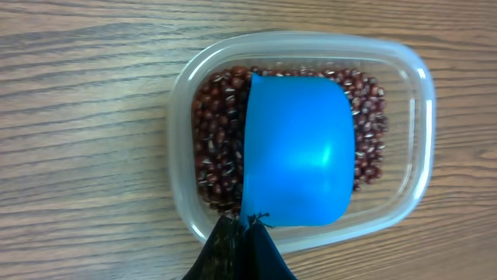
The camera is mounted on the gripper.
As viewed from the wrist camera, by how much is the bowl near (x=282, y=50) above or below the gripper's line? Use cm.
5.3 cm up
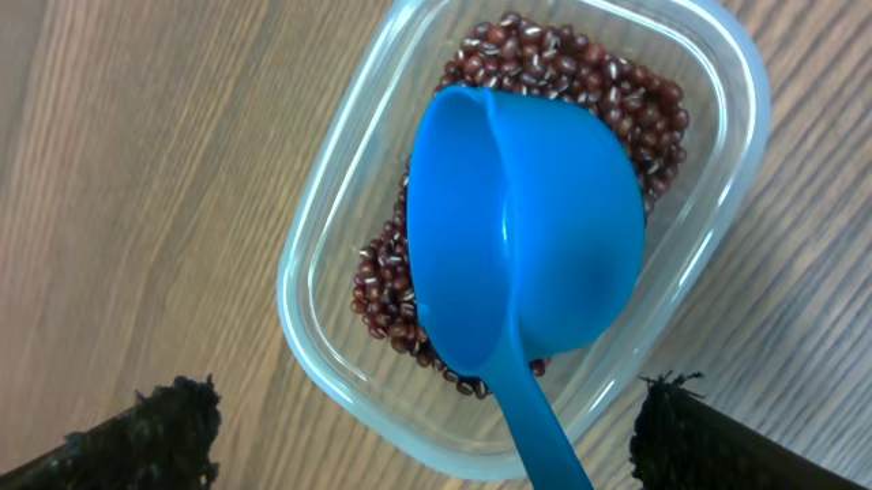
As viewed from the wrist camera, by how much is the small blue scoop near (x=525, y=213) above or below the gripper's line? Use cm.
3.4 cm up
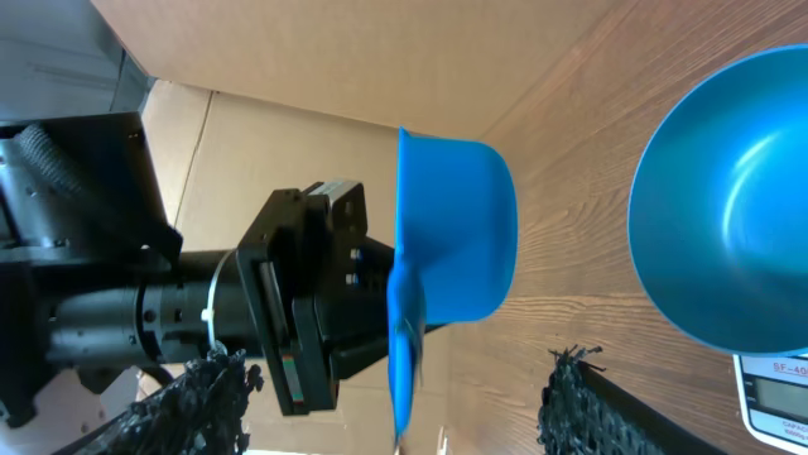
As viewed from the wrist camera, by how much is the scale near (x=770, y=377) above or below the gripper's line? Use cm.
13.7 cm down
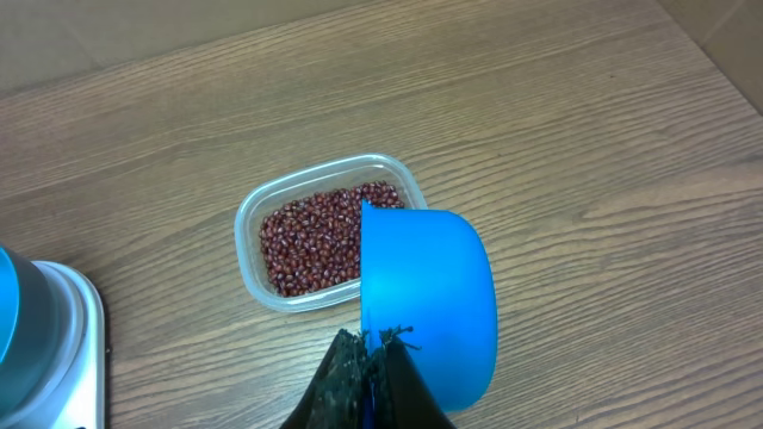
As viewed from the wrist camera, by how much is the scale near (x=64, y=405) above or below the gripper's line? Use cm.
20.6 cm down
